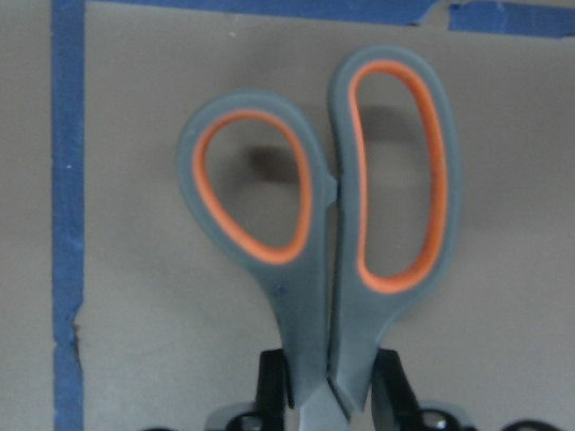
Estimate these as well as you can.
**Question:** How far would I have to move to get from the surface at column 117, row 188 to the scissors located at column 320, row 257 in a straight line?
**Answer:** 7.2 centimetres

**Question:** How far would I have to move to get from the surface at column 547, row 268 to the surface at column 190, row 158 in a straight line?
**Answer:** 13.0 centimetres

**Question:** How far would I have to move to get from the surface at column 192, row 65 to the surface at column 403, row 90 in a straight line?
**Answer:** 6.8 centimetres

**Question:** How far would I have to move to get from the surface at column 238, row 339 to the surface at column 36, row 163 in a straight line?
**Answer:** 8.8 centimetres

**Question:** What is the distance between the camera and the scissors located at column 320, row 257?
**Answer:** 13.4 centimetres

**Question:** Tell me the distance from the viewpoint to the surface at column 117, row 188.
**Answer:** 16.2 centimetres

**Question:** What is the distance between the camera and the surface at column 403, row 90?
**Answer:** 16.2 centimetres

